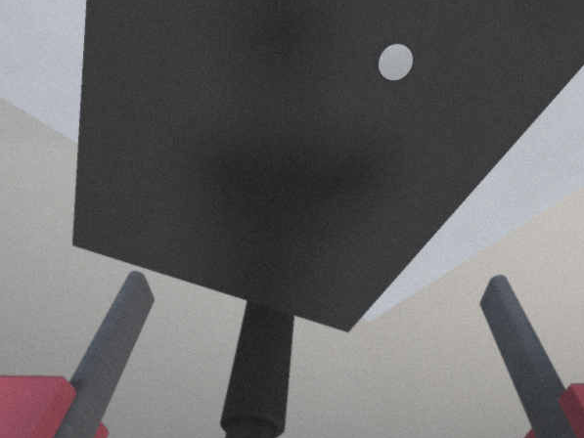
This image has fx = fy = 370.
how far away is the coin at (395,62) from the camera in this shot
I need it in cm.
22.5 centimeters
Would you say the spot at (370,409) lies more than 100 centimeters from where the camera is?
yes
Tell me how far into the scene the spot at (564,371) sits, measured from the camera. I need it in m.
1.881 meters
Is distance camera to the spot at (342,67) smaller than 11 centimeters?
no
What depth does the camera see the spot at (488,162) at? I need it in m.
0.260 meters
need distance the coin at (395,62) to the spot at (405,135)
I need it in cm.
5.0 centimeters
